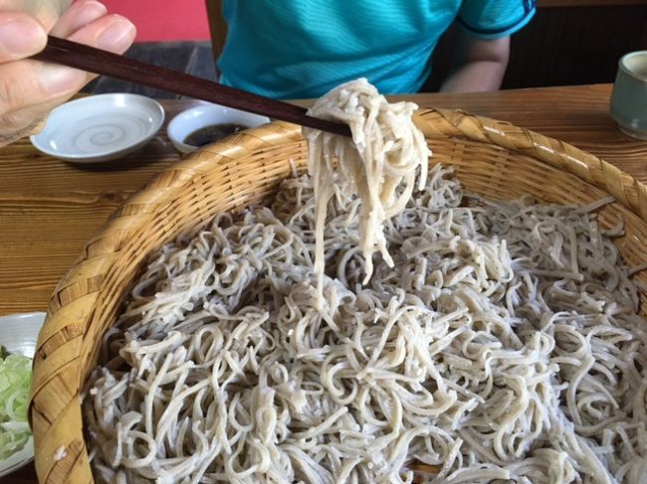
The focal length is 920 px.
From where the camera stands, is the small white ceramic plate at pixel [100, 127] or the wooden chopsticks at pixel [177, 83] closer?
wooden chopsticks
In person, which is bigger, the small dipping sauce dish at pixel [208, 125] or the small white ceramic plate at pixel [100, 127]?
small white ceramic plate
